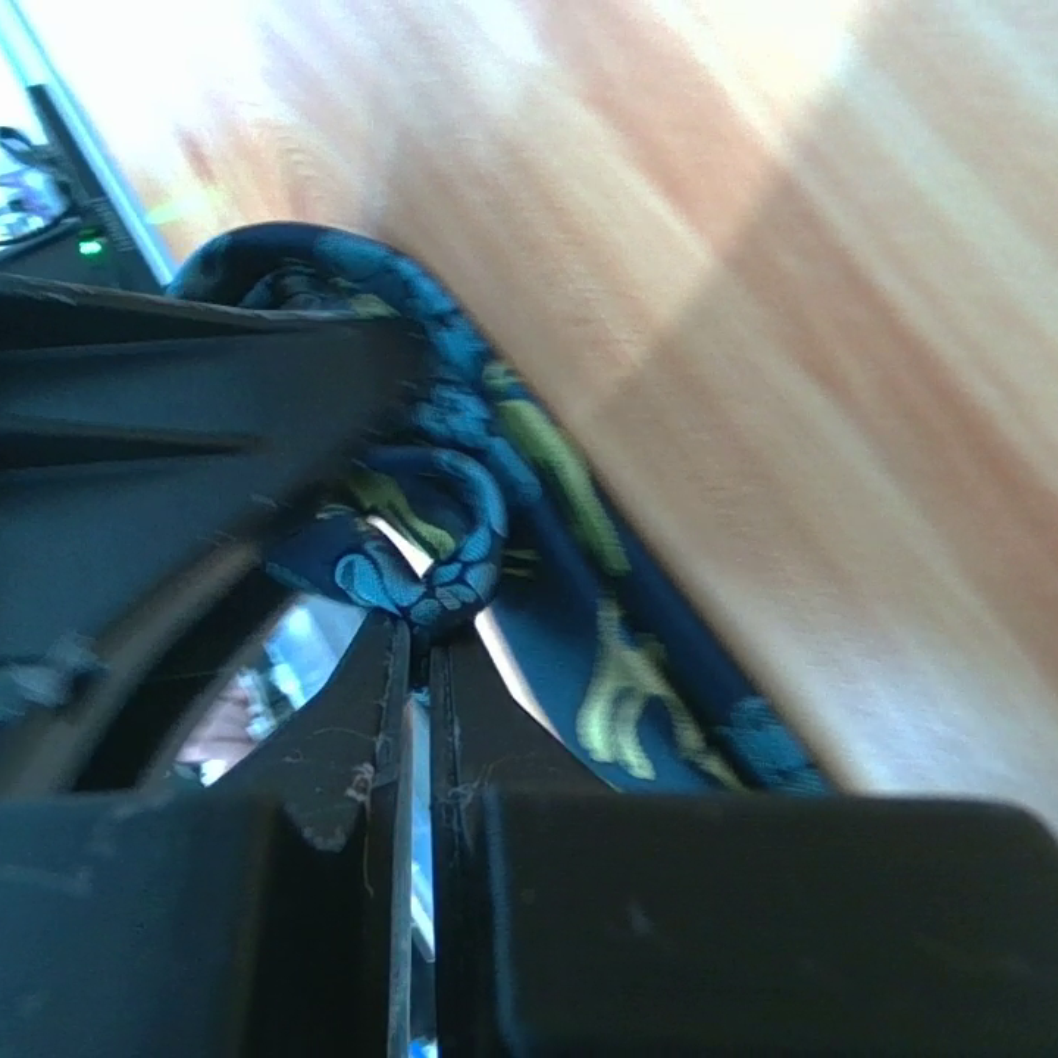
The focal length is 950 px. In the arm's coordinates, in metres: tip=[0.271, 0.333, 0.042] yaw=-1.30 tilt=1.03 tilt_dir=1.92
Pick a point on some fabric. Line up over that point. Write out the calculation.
Fabric: pixel (484, 490)
Where the gripper would land: (516, 586)
Offset right in the picture ≈ -0.012 m
Offset up in the picture ≈ 0.013 m
Picture right, in the arm's axes = (cos(yaw), sin(yaw)) = (cos(-1.30), sin(-1.30)) = (0.267, -0.964)
Picture up, in the arm's axes = (-sin(yaw), cos(yaw)) = (0.964, 0.267)
Move = offset right · picture right + offset up · picture up = -0.012 · (0.267, -0.964) + 0.013 · (0.964, 0.267) = (0.009, 0.015) m
New position = tip + move = (0.271, 0.333) + (0.009, 0.015) = (0.280, 0.348) m
Length of the move = √(0.009² + 0.015²) = 0.017 m
Lined up before the move (within 0.02 m)? 0.017 < 0.02, so yes
